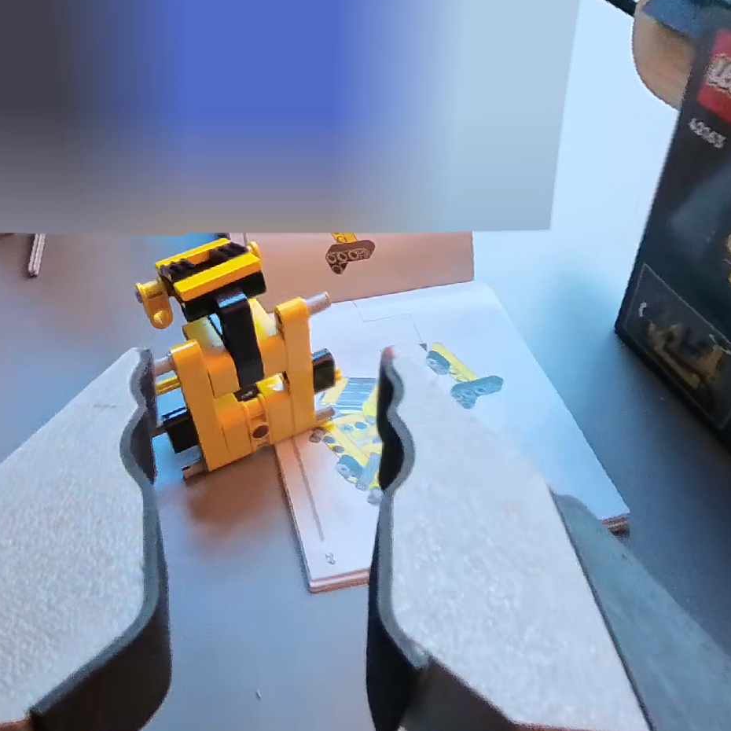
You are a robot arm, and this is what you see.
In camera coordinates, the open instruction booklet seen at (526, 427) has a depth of 0.23 meters.
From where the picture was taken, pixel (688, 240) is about 0.22 meters away.
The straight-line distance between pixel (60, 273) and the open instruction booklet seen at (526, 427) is 0.21 meters.
